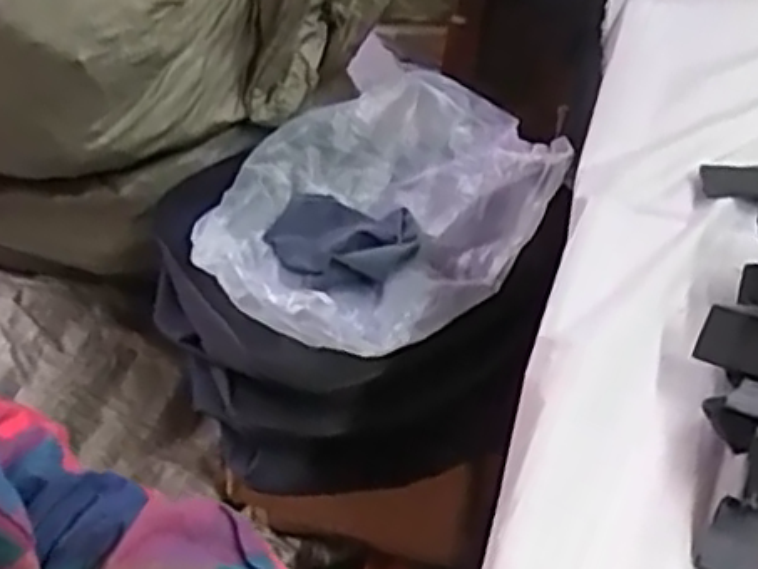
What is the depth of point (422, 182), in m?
1.01
